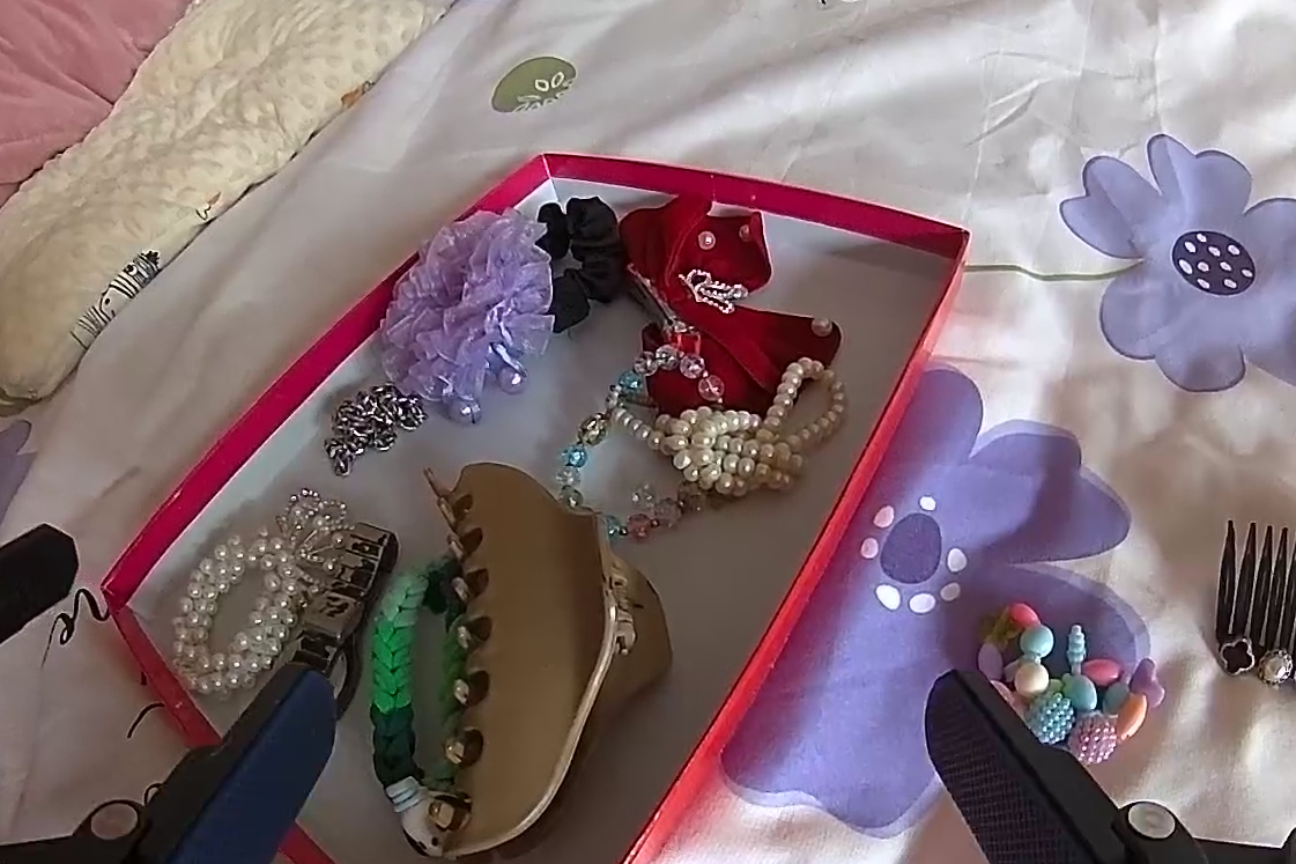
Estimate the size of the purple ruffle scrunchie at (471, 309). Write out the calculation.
Physical size ~ 7.4 cm
Edge pixels: (424, 398), (528, 215)
Apparent size = sqrt((528 - 424)**2 + (398 - 215)**2) = 210 px
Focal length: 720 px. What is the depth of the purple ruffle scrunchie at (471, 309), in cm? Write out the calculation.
Distance from the camera = focal length * physical size / apparent size = 720 * 7.4 / 210 = 25.4 cm
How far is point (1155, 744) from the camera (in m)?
0.140
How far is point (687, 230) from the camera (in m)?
0.267
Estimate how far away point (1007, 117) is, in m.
0.288
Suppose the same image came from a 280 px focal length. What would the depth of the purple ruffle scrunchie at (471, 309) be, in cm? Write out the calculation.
Distance from the camera = focal length * physical size / apparent size = 280 * 7.4 / 210 = 9.9 cm
